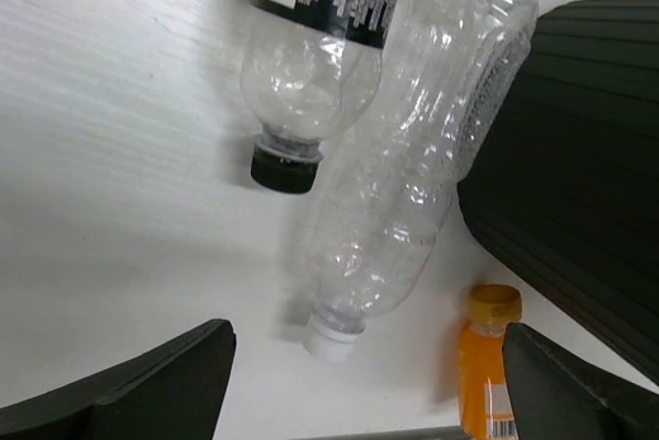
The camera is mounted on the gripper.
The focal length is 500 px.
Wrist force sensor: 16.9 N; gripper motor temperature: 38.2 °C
Q: How far forward is the black-labelled bottle at pixel column 311, row 81, measured from the fingertips along where the gripper points?
A: Roughly 10.1 cm
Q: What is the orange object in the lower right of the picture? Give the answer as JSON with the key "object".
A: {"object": "bottle"}
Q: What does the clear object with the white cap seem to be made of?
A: Clear plastic
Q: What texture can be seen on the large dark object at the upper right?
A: It has a ribbed surface with parallel lines running across it.
Q: So is the black-labelled bottle at pixel column 311, row 81 left of the fingers, or right of them?
A: Left
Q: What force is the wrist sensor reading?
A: 16.9 N
